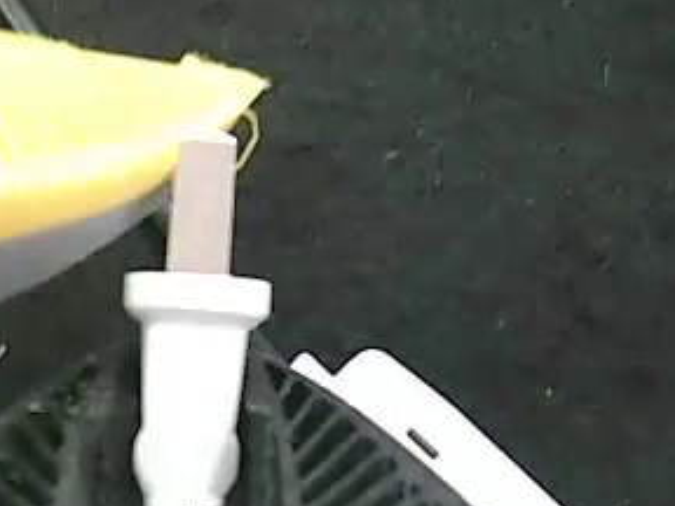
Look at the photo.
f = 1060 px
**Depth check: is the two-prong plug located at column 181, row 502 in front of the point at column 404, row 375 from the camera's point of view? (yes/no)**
Yes.

